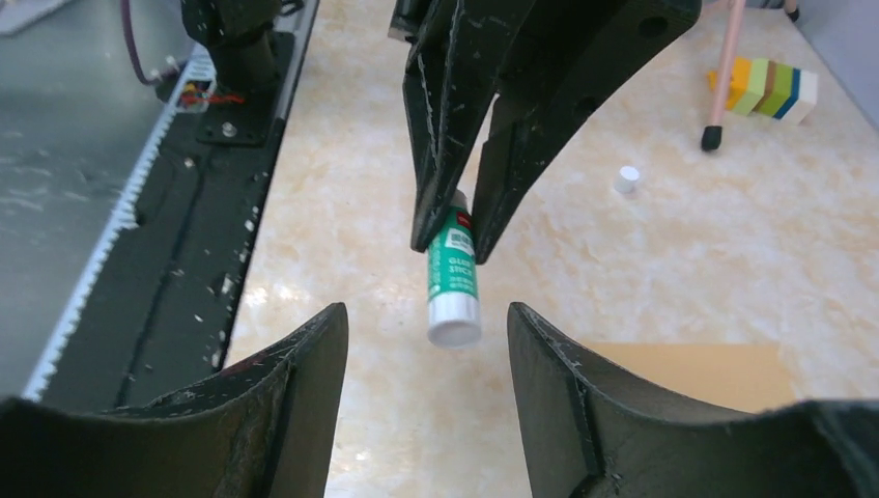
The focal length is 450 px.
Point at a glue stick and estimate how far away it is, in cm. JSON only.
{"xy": [453, 296], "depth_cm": 15.8}
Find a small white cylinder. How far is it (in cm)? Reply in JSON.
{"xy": [627, 176], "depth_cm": 45.0}
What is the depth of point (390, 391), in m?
0.34
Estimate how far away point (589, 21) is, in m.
0.13
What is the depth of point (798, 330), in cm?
38.8
